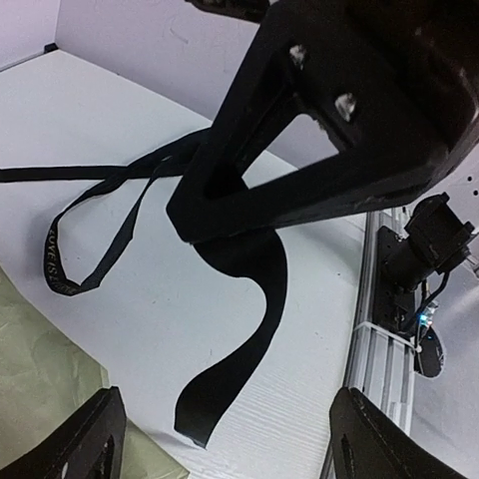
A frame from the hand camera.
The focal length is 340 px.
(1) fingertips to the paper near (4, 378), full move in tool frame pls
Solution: 0.163 m left; 0.089 m down; 0.064 m forward
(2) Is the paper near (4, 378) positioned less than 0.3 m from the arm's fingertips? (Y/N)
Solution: Y
